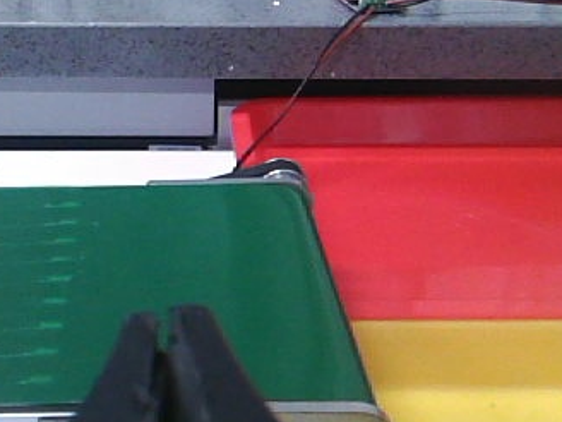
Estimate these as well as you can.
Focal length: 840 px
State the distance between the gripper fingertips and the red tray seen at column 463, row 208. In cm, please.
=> The distance separating the red tray from the fingertips is 44.3 centimeters.
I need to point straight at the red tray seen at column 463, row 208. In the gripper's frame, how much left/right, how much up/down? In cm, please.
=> The alignment correction needed for the red tray seen at column 463, row 208 in the end effector's frame is 17.9 centimeters right and 14.8 centimeters down.
